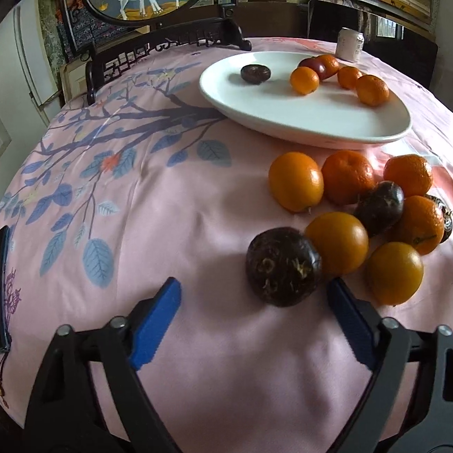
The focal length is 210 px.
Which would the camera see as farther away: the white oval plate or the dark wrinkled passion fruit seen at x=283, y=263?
The white oval plate, I'd say.
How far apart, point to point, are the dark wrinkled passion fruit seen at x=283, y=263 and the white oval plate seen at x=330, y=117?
0.184 m
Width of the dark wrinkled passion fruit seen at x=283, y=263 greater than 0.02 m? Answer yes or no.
Yes
